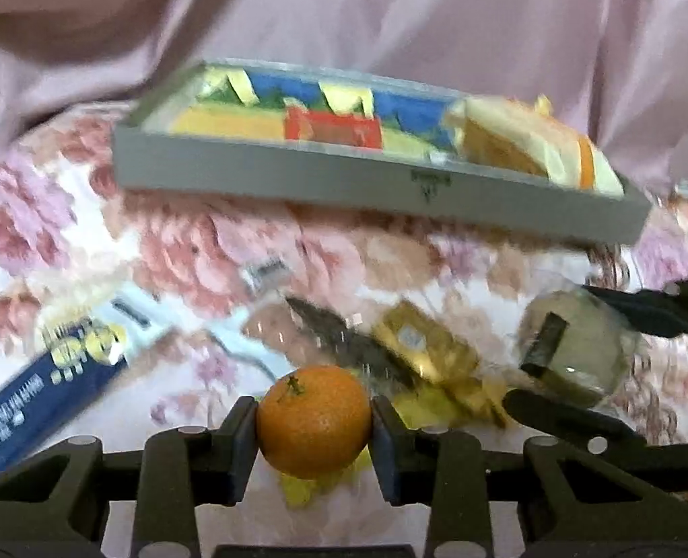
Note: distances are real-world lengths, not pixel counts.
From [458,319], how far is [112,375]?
0.698 ft

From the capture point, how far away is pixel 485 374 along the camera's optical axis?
0.27 metres

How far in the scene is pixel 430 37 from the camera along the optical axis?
1.814 ft

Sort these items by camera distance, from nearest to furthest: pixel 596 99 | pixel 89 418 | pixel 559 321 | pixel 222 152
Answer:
pixel 559 321 < pixel 89 418 < pixel 222 152 < pixel 596 99

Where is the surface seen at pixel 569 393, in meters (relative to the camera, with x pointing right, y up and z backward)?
(0.081, -0.040, -0.165)

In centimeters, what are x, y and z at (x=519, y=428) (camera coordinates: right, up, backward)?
(9.2, -7.7, -24.2)

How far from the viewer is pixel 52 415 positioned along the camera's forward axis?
0.20m

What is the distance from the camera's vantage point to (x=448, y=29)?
54.8cm

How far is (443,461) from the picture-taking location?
9.2cm

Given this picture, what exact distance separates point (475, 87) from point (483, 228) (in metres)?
0.38

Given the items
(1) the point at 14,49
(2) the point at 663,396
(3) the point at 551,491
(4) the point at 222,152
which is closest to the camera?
(3) the point at 551,491

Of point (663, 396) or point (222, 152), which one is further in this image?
point (663, 396)

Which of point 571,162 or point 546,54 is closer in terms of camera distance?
point 571,162

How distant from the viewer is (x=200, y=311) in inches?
11.53

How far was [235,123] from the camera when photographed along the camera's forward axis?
1.280 ft

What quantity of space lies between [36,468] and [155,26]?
49.7cm

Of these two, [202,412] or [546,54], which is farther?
[546,54]

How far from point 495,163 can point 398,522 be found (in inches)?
10.18

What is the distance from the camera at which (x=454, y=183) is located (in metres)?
0.28

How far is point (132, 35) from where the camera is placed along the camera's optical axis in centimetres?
43.8

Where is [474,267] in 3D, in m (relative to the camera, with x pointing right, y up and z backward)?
(0.088, 0.008, -0.332)

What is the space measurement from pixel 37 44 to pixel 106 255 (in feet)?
0.79

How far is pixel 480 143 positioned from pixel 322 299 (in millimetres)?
171
